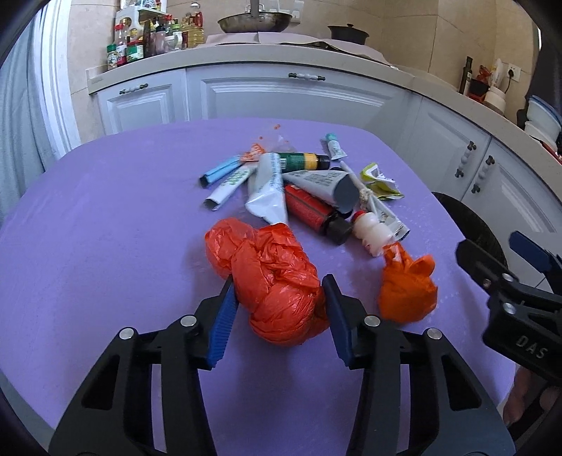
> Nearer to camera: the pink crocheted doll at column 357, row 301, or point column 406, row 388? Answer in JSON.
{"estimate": null}
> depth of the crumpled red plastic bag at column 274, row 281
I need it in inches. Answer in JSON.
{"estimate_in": 4.0}
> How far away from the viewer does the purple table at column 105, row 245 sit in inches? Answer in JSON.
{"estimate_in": 5.9}
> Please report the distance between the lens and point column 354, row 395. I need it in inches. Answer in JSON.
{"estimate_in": 3.6}
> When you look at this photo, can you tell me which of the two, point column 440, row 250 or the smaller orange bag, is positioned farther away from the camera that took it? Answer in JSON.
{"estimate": "point column 440, row 250"}
